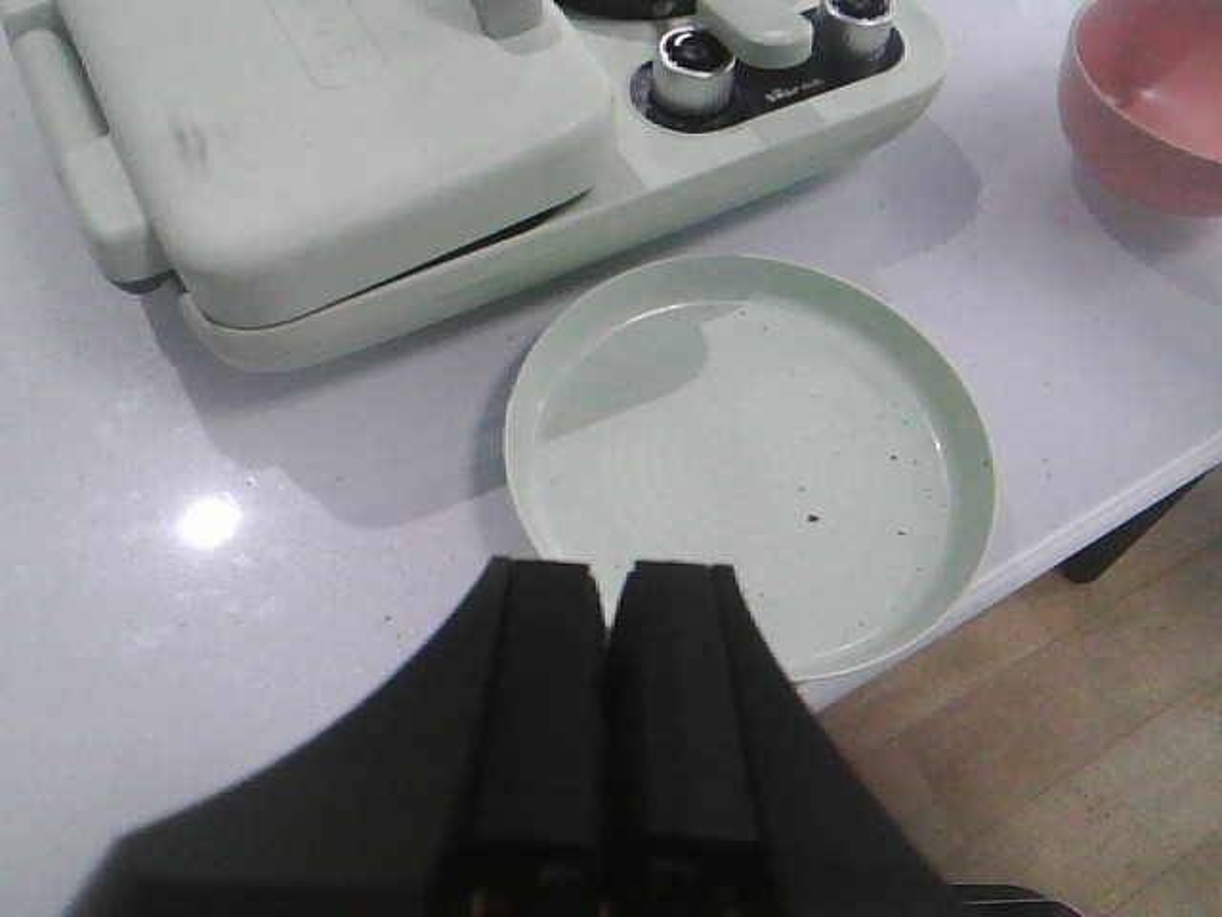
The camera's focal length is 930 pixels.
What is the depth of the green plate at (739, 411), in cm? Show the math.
True size ≈ 18.4 cm
Edges: (521, 366), (986, 542)
Size in pixels = √((986 - 521)² + (542 - 366)²) = 497 px
Depth = focal length · true size / size in pixels = 930 · 18.4 / 497 = 34.4 cm
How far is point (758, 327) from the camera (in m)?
0.402
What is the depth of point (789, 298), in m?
0.406
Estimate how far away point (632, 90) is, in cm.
39.4
